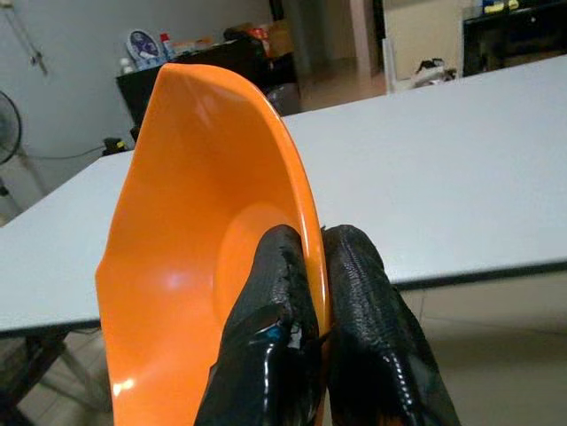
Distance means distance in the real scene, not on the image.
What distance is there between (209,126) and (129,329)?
0.122 metres

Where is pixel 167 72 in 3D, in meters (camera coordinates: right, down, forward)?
(-0.041, -0.051, 0.132)

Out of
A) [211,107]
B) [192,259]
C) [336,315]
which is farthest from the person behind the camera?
[192,259]

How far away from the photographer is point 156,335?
19.6 cm

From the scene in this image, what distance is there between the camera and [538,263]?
289 millimetres

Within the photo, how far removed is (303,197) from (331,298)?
0.024 metres

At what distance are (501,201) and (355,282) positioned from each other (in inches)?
14.14

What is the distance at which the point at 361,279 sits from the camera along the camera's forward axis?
70 millimetres

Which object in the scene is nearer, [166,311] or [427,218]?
[166,311]

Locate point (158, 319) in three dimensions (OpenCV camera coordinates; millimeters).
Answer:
(-67, 57, 198)

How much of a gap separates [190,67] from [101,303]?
139mm

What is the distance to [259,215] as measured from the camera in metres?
0.161

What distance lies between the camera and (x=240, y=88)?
0.107m

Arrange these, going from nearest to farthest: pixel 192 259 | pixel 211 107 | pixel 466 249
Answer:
pixel 211 107 → pixel 192 259 → pixel 466 249

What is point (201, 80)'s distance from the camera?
12.1cm

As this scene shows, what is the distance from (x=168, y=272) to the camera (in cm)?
20.0

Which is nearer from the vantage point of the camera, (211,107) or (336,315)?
(336,315)

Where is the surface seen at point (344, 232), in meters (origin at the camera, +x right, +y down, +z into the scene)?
(0.014, 0.004, 0.085)

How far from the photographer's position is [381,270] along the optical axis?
0.075 m

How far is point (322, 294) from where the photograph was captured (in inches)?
2.85

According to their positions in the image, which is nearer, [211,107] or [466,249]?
[211,107]

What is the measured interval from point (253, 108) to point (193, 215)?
9.3cm

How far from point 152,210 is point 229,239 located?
4.2cm
